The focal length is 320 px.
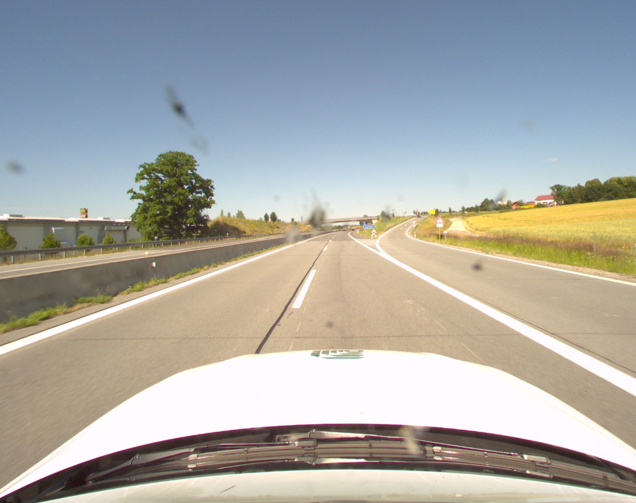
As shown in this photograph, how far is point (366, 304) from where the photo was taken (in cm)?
653

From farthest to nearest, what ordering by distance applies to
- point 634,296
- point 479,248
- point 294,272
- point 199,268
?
point 479,248 > point 199,268 > point 294,272 > point 634,296

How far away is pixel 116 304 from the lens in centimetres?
718

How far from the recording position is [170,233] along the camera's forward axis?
6468 cm

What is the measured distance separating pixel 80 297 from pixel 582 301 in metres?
10.4

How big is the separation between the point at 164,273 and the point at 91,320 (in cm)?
494

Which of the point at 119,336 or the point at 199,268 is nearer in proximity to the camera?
the point at 119,336

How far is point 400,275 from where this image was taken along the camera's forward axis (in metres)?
10.4

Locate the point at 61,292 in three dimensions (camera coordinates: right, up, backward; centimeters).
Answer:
(-522, -81, -695)

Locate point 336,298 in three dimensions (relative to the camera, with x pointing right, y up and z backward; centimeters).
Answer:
(42, -100, -707)

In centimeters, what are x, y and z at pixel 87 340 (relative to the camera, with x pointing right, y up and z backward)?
(-322, -122, -479)

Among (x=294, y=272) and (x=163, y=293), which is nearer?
(x=163, y=293)

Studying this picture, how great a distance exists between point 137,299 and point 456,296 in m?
7.14

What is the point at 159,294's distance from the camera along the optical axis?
8.20 m

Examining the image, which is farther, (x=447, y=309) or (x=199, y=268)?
(x=199, y=268)

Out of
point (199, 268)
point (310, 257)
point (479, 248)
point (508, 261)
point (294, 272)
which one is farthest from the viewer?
point (479, 248)

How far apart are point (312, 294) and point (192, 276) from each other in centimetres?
549

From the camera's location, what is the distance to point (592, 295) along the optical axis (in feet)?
22.4

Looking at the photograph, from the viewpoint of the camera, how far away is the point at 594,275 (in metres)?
9.61

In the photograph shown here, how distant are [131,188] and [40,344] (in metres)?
64.8

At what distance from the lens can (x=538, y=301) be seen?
650cm

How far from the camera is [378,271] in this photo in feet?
37.8

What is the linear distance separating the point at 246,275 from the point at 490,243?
20.1 metres
